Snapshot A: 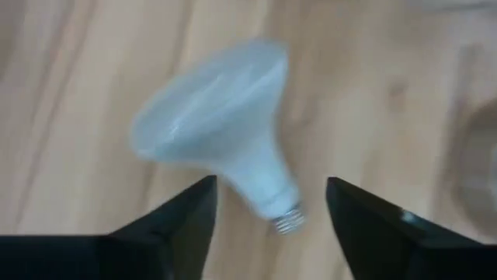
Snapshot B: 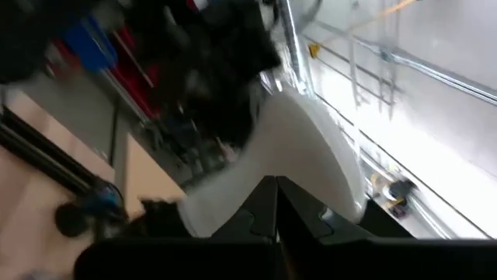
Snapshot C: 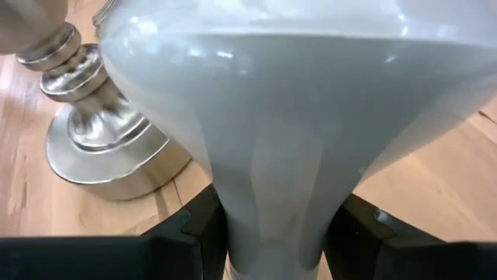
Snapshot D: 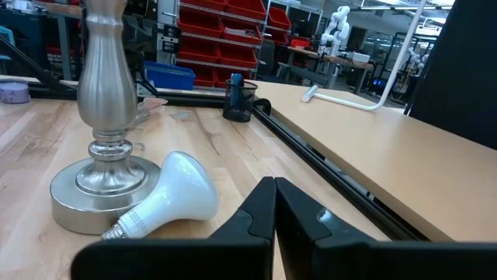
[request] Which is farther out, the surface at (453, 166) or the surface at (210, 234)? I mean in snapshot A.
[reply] surface at (453, 166)
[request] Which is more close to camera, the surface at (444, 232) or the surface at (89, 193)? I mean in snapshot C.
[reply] surface at (444, 232)
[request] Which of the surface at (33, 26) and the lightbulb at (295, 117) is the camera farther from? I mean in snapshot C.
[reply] surface at (33, 26)
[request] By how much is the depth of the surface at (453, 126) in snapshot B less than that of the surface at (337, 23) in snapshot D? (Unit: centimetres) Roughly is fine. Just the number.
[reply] 70
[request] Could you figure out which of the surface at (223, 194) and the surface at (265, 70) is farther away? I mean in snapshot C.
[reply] surface at (223, 194)
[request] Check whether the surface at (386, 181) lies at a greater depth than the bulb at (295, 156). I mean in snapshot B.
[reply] yes
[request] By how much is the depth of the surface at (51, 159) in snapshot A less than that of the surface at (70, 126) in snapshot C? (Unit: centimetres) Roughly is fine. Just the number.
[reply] 3
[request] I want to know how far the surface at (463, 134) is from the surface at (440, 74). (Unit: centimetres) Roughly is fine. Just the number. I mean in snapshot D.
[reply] 28
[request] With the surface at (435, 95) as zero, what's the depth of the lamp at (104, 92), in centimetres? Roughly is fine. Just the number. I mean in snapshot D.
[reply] -83
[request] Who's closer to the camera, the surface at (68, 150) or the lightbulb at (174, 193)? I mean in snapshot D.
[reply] lightbulb at (174, 193)
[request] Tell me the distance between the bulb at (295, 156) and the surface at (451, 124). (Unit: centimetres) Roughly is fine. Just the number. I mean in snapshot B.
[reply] 297
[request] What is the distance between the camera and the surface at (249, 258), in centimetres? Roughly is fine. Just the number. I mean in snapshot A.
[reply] 19
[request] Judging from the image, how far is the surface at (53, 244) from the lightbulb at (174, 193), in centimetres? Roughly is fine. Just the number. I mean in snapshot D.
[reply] 13
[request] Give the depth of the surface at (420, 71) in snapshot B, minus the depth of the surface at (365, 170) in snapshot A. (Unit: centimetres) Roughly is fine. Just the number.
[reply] 220
